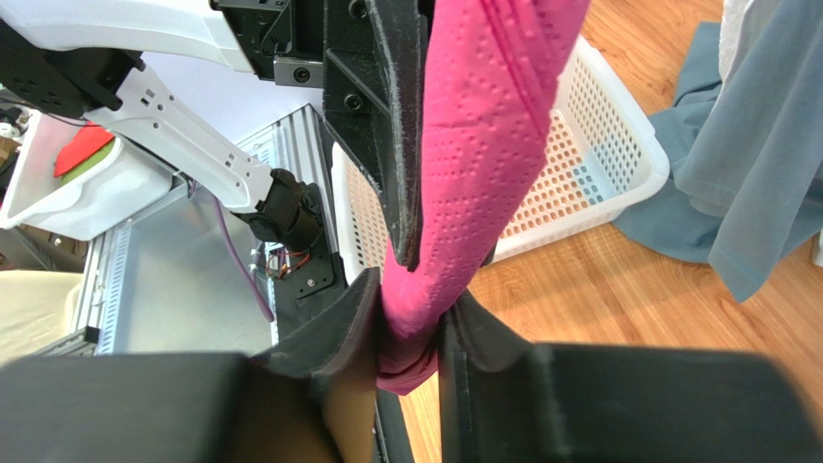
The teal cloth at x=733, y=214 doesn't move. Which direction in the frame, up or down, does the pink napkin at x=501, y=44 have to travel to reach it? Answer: Down
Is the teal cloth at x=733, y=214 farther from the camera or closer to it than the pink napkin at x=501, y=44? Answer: Farther
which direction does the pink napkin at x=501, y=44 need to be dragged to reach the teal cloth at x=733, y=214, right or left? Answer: Right
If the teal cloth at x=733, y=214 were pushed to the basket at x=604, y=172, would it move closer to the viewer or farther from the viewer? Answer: Farther
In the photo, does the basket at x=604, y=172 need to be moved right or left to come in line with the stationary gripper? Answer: Left
